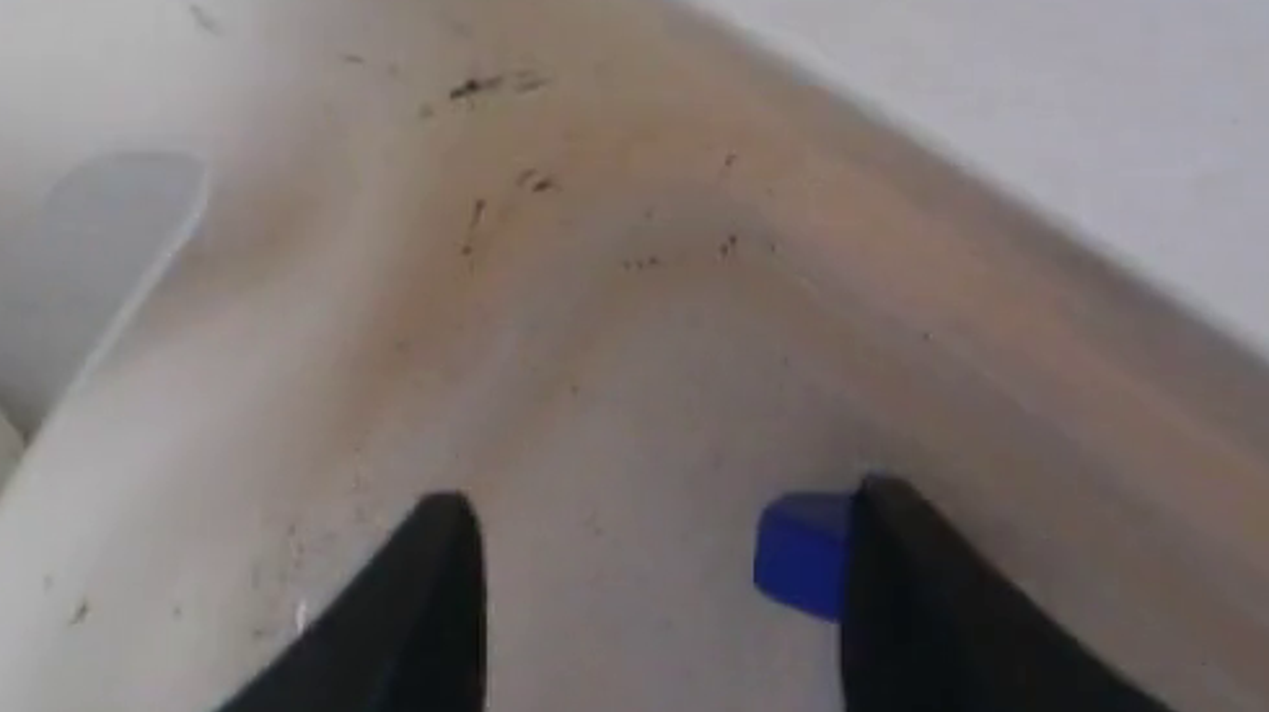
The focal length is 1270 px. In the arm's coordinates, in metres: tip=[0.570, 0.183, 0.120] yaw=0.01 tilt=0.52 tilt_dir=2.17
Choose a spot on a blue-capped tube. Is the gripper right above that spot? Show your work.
Blue-capped tube: pixel (801, 557)
Where the gripper would land: (850, 469)
Gap right in the image ≈ -0.008 m
Gap up in the image ≈ -0.016 m
Image right, in the arm's axes = (cos(yaw), sin(yaw)) = (cos(0.01), sin(0.01)) = (1.000, 0.010)
Image up, in the arm's axes = (-sin(yaw), cos(yaw)) = (-0.010, 1.000)
Move = gap right × image right + gap up × image up = -0.008 × (1.000, 0.010) + (-0.016) × (-0.010, 1.000) = (-0.008, -0.016) m
Target = tip + move = (0.570, 0.183) + (-0.008, -0.016) = (0.562, 0.167) m
Length of the move = √((-0.008)² + (-0.016)²) = 0.018 m
Lined up (within 0.02 m)? 0.018 < 0.02, so yes
